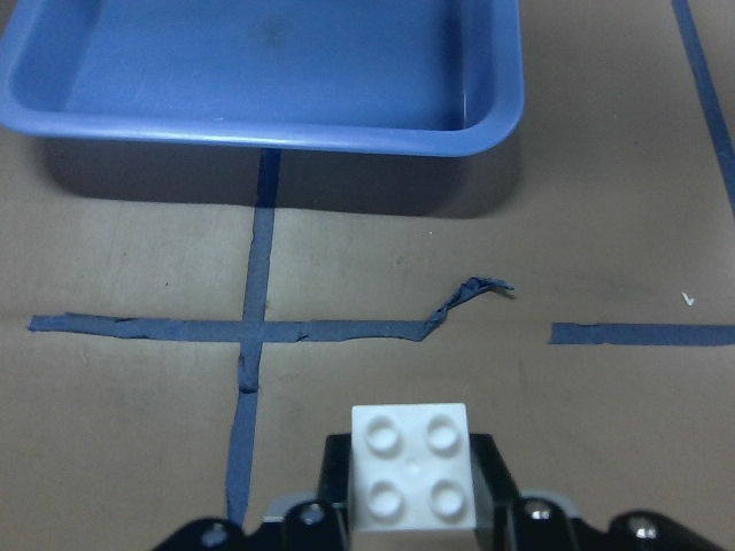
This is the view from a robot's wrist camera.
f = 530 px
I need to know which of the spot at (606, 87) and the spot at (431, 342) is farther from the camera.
spot at (606, 87)
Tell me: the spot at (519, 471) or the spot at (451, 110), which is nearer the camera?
spot at (519, 471)
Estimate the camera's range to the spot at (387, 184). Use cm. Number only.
27.2
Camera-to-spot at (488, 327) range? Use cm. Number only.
24.1
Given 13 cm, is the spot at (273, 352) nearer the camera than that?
No
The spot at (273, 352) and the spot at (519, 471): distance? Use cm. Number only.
11.5
